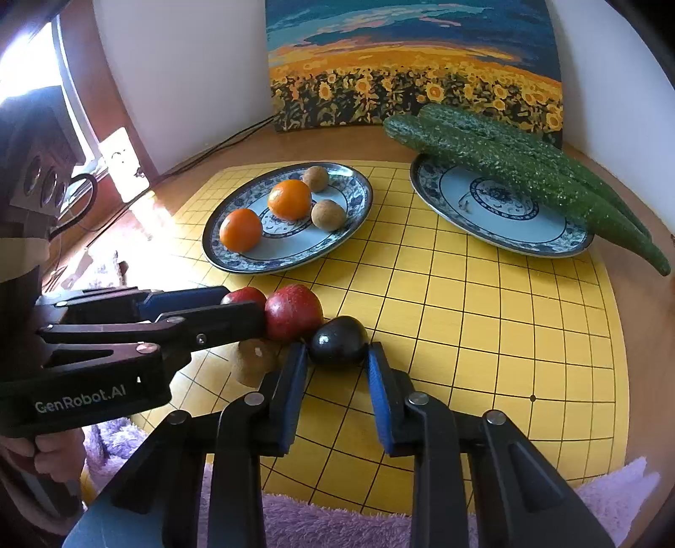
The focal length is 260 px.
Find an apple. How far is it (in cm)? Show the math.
Location: (294, 312)
Edge pixels: (266, 319), (320, 304)
Apparent span = sqrt((320 - 266)^2 + (319 - 304)^2) = 56 px
Real span: about 2.8 cm
Distance = focal length * real span / apparent span = 260 * 2.8 / 56 = 13.0 cm
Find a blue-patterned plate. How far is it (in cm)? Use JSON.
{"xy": [287, 246], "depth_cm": 18.8}
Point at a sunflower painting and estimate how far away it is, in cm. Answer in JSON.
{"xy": [345, 61], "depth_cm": 29.6}
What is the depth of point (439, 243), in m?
0.171
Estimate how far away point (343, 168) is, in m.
0.227
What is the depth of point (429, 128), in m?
0.187
